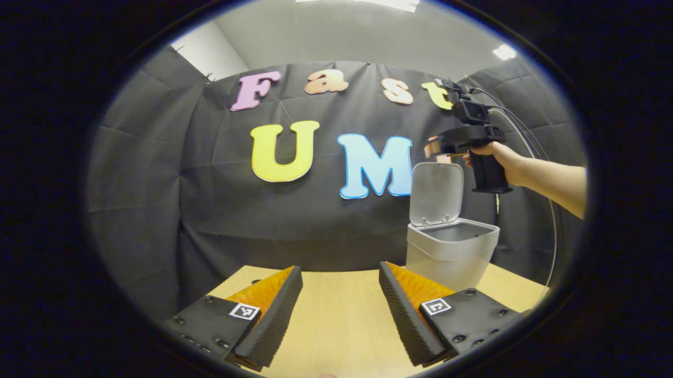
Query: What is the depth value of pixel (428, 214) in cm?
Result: Around 48.4cm.
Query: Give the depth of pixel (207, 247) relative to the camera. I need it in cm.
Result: Around 68.8cm.
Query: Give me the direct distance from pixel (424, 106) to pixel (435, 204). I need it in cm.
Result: Around 62.3cm.
